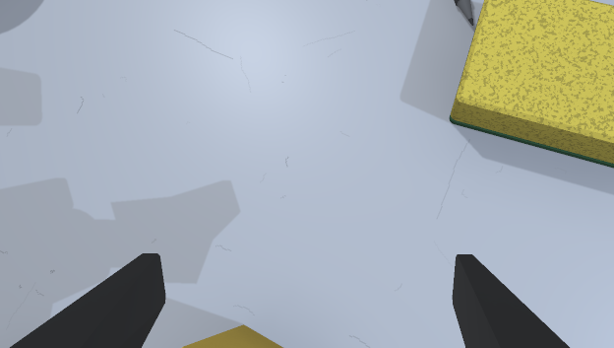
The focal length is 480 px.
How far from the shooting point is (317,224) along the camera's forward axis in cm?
25.5

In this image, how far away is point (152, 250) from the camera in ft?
0.885

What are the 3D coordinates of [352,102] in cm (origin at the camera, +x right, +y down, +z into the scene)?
(2.5, -4.0, 26.4)

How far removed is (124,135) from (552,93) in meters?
0.230

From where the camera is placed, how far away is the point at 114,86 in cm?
29.4

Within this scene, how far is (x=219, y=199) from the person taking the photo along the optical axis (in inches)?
10.55

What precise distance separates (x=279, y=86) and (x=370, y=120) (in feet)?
0.183

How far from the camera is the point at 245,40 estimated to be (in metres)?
0.284

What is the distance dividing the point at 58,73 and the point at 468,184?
0.250 metres

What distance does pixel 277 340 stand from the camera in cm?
24.8

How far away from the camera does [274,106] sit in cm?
27.2

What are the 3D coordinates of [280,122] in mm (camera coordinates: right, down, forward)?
(-14, -29, 270)

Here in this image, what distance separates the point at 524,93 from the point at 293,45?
131mm

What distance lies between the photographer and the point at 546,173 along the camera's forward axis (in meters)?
0.238
